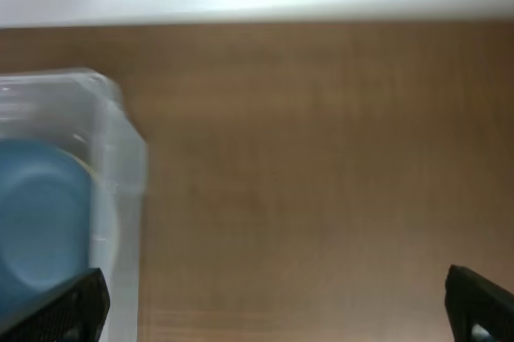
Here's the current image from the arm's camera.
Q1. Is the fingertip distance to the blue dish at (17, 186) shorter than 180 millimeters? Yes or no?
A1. No

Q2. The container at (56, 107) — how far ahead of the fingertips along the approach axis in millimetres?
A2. 267 millimeters

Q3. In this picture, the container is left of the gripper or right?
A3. Left

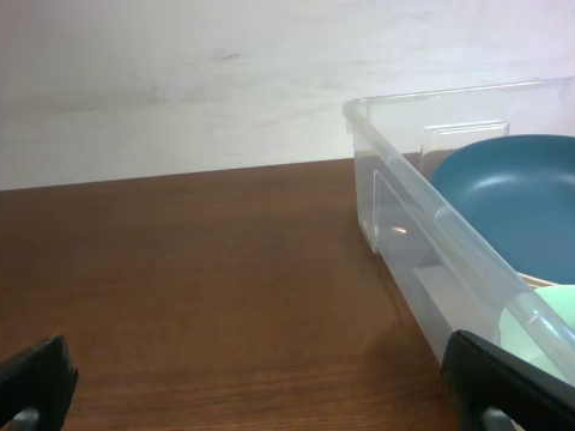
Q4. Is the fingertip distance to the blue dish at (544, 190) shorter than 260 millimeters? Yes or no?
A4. No

